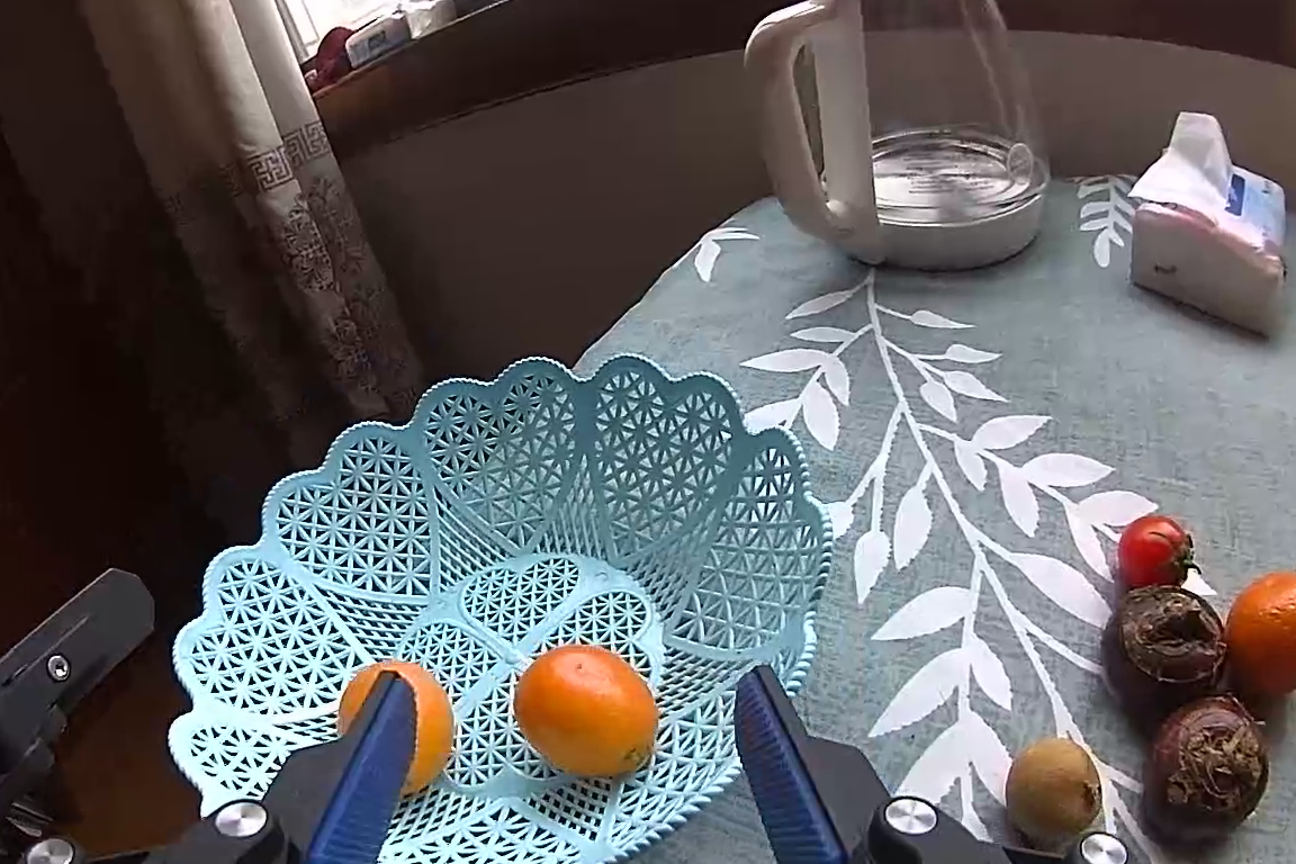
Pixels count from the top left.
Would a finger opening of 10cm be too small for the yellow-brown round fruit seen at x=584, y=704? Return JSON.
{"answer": false}

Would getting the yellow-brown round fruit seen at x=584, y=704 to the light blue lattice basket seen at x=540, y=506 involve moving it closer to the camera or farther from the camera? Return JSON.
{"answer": "farther"}

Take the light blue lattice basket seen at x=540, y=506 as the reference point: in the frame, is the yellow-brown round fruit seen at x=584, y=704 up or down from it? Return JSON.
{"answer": "down"}

